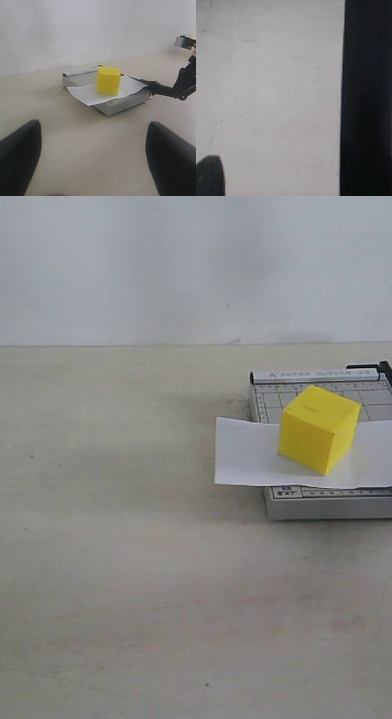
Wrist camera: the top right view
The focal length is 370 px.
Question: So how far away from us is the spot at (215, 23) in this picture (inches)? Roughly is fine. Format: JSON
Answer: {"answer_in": 8}

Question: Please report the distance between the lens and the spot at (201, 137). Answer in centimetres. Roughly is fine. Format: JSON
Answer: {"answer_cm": 21}

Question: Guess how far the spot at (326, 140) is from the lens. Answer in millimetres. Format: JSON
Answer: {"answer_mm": 193}

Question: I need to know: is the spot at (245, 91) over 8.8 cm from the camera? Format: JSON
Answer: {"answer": true}

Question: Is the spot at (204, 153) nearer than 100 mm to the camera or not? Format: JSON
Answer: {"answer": false}

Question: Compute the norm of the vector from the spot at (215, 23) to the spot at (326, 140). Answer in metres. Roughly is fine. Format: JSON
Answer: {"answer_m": 0.09}

